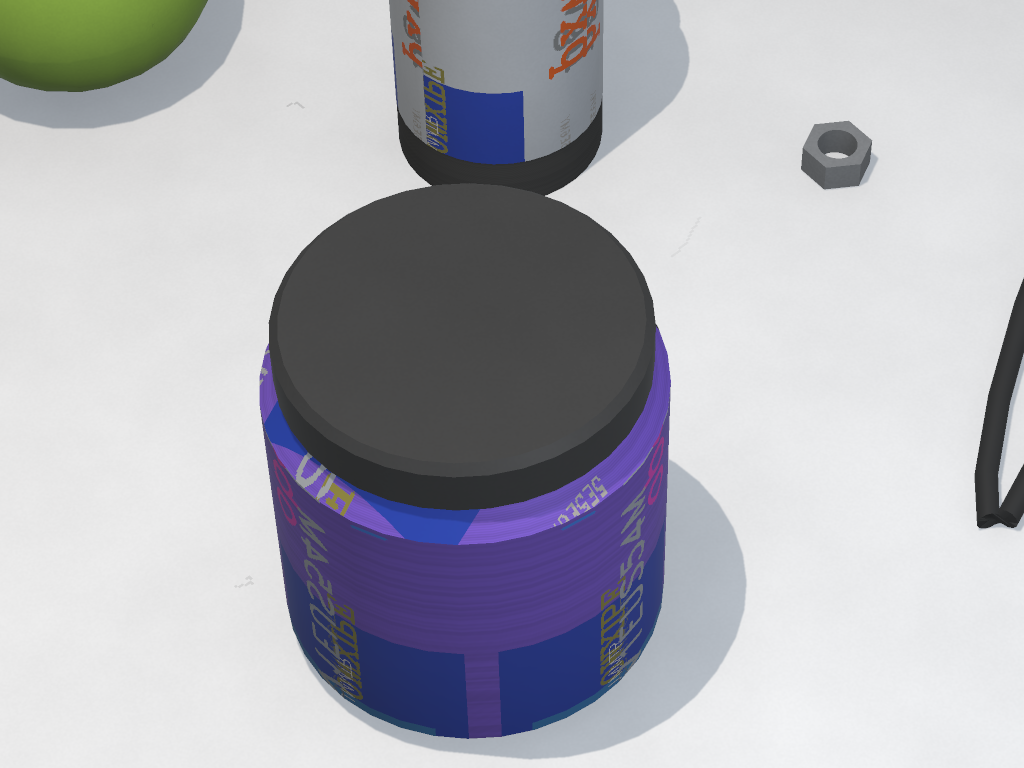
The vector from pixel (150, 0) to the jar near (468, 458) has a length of 8.7 in.
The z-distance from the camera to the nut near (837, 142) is 30.3 in.
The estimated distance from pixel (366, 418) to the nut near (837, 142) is 8.8 in.
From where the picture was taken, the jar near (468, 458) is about 22.9 in away.
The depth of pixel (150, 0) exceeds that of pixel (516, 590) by 5.6 in.
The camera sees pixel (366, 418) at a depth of 23.2 in.
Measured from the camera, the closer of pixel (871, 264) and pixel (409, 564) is pixel (409, 564).
